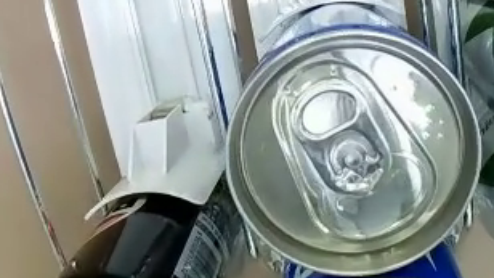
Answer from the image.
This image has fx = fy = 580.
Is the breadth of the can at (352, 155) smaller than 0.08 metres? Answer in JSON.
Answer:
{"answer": true}
